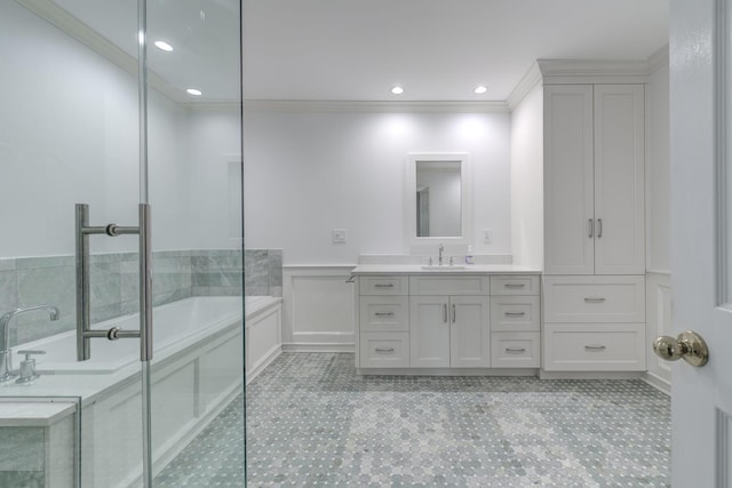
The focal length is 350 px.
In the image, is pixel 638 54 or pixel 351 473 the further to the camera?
pixel 638 54

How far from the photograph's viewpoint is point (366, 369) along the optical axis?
2.80m

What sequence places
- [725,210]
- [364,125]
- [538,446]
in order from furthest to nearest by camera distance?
[364,125], [538,446], [725,210]

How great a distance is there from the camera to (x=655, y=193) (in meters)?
2.56

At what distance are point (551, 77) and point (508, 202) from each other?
1.13m

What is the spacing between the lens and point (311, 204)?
348cm

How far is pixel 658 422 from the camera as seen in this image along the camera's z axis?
6.73ft

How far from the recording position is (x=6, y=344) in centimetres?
131

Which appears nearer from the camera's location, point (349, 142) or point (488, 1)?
point (488, 1)

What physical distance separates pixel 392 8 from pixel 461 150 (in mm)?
1602

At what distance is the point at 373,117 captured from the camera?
3424mm

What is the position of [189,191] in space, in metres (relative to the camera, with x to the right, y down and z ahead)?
(-0.51, -0.15, 1.01)

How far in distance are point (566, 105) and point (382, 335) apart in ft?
7.36

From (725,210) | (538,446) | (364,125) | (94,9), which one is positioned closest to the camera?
(725,210)

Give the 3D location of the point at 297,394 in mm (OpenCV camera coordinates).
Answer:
(-477, 1059, 2477)

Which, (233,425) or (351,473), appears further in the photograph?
(351,473)

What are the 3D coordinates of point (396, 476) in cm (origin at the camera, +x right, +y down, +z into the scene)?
(14, 105, 160)

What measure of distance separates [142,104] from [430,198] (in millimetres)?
2790

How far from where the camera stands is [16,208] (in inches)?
57.9

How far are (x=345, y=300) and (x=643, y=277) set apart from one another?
243 centimetres

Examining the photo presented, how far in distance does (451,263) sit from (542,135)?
126 centimetres

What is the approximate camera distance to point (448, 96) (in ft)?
10.6

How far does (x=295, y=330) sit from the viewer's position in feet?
11.4
